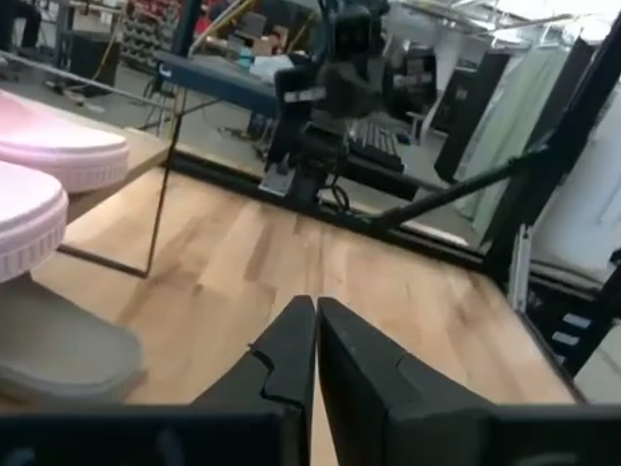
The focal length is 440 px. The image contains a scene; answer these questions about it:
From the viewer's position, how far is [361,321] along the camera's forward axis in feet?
0.298

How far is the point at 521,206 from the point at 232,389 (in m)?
0.782

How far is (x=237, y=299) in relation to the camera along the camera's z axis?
0.466 metres

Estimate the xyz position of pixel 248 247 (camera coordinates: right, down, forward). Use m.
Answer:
(-0.083, 0.019, 0.575)

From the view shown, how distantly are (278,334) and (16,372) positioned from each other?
0.283 meters

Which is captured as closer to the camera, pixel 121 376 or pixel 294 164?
pixel 121 376

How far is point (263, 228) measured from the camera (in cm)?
64.1

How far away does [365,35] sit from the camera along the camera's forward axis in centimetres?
48.7

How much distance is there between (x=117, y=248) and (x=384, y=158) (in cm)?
71.5

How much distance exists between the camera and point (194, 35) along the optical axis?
117.8cm

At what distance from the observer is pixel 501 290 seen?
0.740 meters

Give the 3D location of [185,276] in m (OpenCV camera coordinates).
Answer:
(-0.138, 0.048, 0.468)

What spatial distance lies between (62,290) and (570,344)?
0.826m

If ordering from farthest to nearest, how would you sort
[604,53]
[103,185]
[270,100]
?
[270,100], [604,53], [103,185]

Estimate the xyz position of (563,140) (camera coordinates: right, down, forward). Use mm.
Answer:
(401, -146, 725)

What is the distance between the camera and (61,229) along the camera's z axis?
0.586ft

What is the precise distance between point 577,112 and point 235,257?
0.579 m

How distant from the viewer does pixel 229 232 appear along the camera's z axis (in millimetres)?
597

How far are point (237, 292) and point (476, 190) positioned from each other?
1.571 feet

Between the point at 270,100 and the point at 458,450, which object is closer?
the point at 458,450

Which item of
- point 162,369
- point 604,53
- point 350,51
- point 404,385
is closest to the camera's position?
point 404,385

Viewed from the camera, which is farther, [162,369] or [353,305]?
[353,305]

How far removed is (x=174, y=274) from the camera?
46.7cm
